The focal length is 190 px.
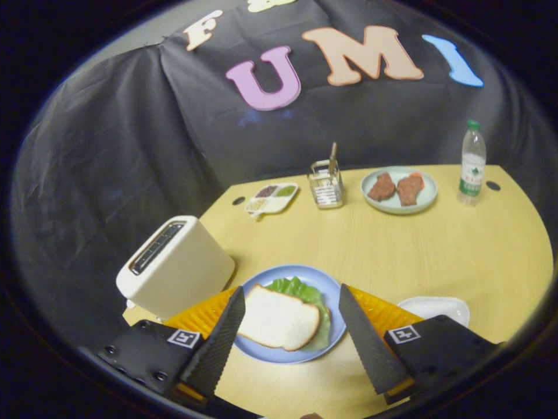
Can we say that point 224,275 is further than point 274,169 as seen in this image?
No

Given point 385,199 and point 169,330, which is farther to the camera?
point 385,199

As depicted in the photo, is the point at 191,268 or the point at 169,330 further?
the point at 191,268

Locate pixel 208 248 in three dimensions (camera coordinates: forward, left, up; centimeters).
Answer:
(34.5, 13.7, -8.5)

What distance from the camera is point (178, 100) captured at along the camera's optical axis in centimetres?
73.7

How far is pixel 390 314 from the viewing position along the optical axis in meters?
0.082

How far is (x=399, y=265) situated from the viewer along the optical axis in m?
0.277

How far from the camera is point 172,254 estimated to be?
10.67 inches

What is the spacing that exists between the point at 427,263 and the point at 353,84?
63.8cm

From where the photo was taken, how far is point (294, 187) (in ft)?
1.989

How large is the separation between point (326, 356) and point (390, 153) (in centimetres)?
72.1

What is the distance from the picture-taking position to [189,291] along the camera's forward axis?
28.8 cm

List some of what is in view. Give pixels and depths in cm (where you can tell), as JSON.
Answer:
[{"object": "yellow worktop", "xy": [440, 256], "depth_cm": 24.7}, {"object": "water bottle", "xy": [472, 163]}, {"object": "utensil holder", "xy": [325, 185], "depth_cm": 45.9}, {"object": "leafy greens", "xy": [298, 289], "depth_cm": 29.2}, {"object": "meat plate", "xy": [399, 205], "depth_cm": 39.2}, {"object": "small condiment dish", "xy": [272, 198], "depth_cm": 59.8}]

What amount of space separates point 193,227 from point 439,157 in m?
0.812

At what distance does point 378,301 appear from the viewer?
101 millimetres

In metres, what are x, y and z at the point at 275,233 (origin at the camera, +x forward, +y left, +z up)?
(0.477, 0.010, -0.069)

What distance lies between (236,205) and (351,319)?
62.5 cm

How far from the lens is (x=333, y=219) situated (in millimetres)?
446
